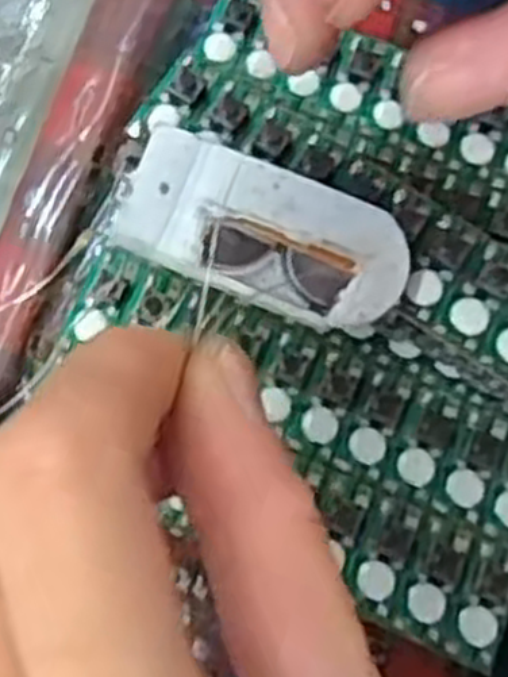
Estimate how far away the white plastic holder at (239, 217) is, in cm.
19.5
